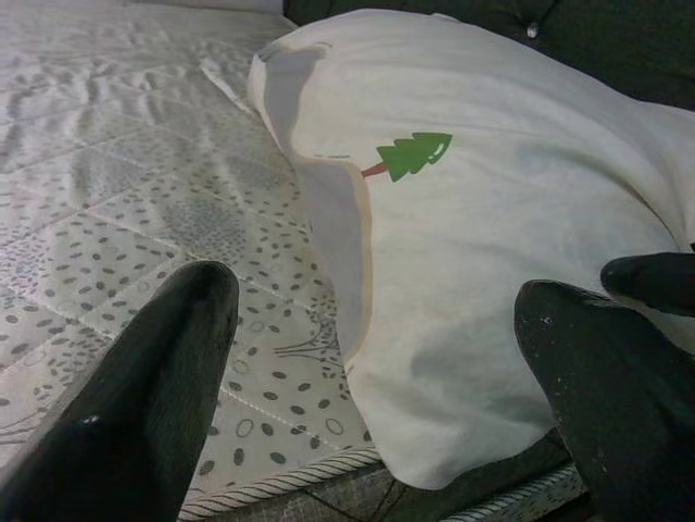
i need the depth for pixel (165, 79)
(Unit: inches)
Approx. 27.1 inches.
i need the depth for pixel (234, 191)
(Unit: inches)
Approx. 17.7 inches.
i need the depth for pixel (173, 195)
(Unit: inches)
Approx. 16.4 inches.
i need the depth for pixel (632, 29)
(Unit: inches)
Approx. 17.2 inches.
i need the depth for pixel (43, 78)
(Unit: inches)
Approx. 24.1 inches.
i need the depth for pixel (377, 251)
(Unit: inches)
Approx. 10.0 inches.
